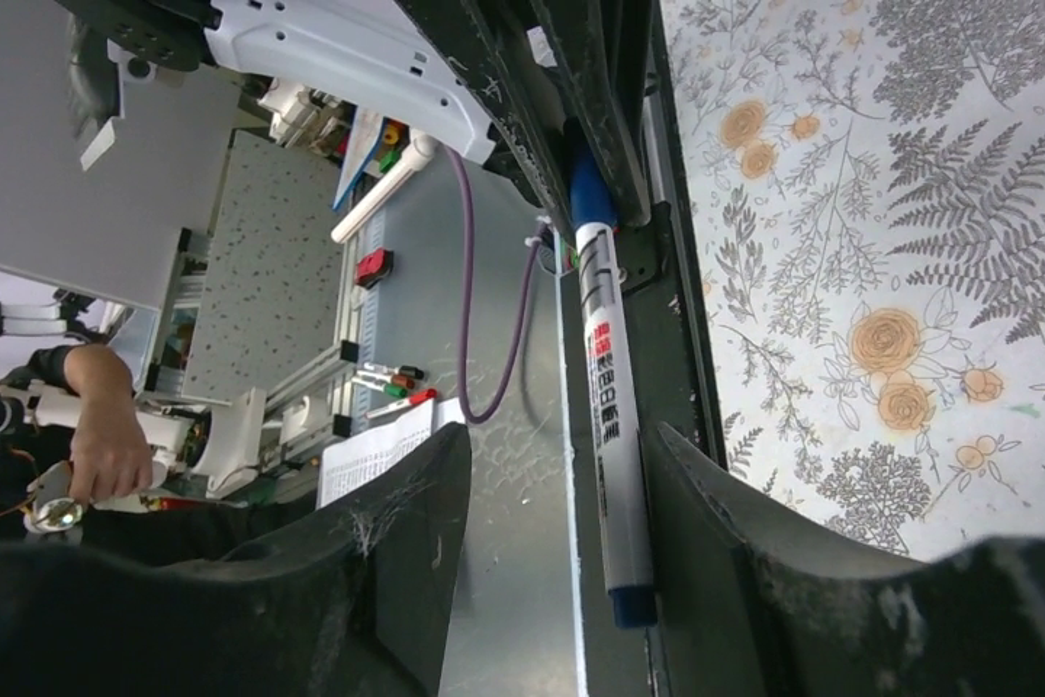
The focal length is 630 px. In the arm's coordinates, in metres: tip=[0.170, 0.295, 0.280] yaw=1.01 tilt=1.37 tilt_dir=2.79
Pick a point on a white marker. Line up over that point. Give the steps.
White marker: at (610, 381)
Going straight down, the gripper lands at: (927, 535)
Error right in the picture ≈ 0.015 m, after correcting for the viewing angle (in raw pixels, the point is left of the landing spot)
Error up in the picture ≈ 0.010 m
Picture right, in the arm's axes = (cos(yaw), sin(yaw)) = (cos(1.01), sin(1.01)) = (0.532, 0.847)
Picture up, in the arm's axes = (-sin(yaw), cos(yaw)) = (-0.847, 0.532)
Move = error right × picture right + error up × picture up = 0.015 × (0.532, 0.847) + 0.010 × (-0.847, 0.532) = (0.000, 0.018) m
New position = tip + move = (0.170, 0.295) + (0.000, 0.018) = (0.170, 0.313) m
Length of the move = √(0.000² + 0.018²) = 0.018 m
Lined up before moving (within 0.02 m)? 0.018 < 0.02, so yes
